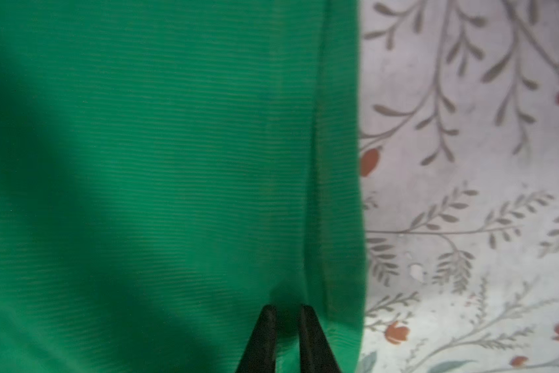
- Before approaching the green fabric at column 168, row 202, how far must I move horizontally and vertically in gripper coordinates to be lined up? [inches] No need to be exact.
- Left 2 in, then up 2 in
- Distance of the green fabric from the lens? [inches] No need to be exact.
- About 3 in
